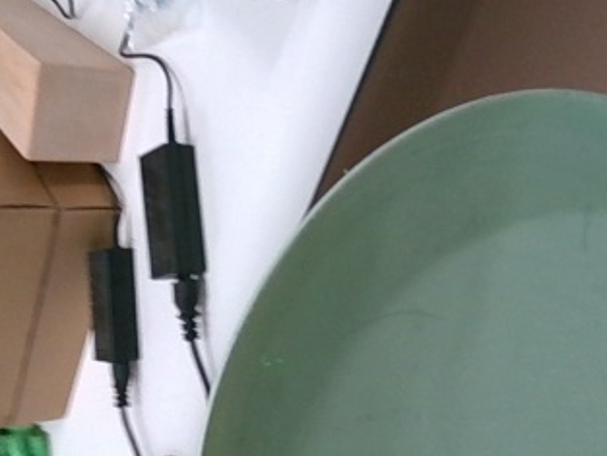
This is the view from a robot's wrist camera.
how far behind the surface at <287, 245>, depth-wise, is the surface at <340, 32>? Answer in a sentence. The range offset of the surface at <340, 32> beyond the surface at <287, 245> is 0.312m.
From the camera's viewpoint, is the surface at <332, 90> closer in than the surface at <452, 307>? No.
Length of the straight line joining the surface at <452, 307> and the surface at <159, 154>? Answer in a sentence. The straight-line distance between the surface at <452, 307> and the surface at <159, 154> is 0.447m.
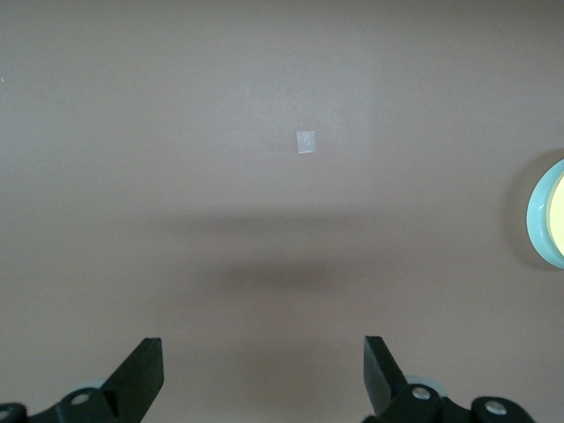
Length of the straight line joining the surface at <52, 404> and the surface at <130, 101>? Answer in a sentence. The straight-line distance between the surface at <52, 404> and the surface at <130, 101> is 0.494m.
